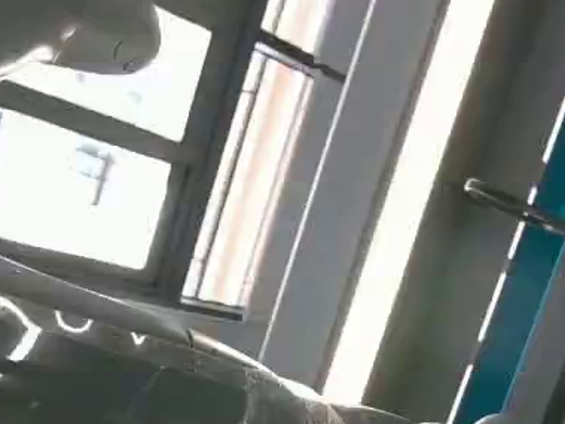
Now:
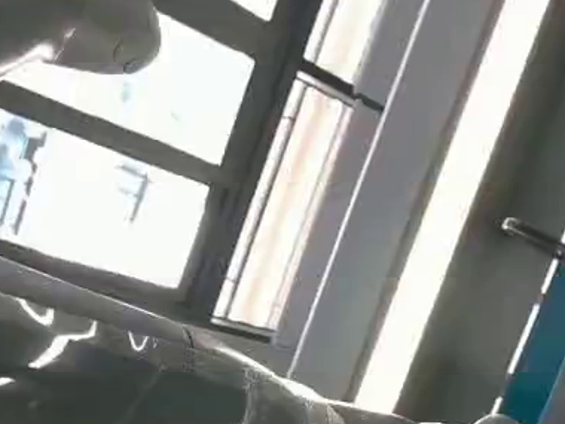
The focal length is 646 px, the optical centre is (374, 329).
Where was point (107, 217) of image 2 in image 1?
[71, 202]
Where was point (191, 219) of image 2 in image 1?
[154, 199]
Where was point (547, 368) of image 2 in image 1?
[517, 332]
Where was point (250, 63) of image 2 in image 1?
[207, 35]
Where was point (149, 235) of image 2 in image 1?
[113, 217]
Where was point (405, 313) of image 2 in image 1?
[375, 284]
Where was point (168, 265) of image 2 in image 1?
[133, 247]
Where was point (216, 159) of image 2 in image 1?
[177, 136]
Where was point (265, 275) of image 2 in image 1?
[233, 254]
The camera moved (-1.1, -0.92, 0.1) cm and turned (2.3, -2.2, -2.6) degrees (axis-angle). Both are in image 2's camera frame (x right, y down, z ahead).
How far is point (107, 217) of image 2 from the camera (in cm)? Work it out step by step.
Match in image 1: (71, 202)
Lens distortion: small
Corrected for the turn = (71, 202) rotated by (-2.3, 2.2, 2.6) degrees = (108, 218)
Parallax in x = 108 - 107 = 1 px, too small to triangulate
Depth by eye ≈ 266.6 cm
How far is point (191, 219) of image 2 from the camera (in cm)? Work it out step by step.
Match in image 1: (154, 199)
Lens distortion: small
Corrected for the turn = (154, 199) rotated by (-2.3, 2.2, 2.6) degrees = (188, 218)
Parallax in x = 188 - 191 = -3 px, too small to triangulate
Depth by eye ≈ 282.4 cm
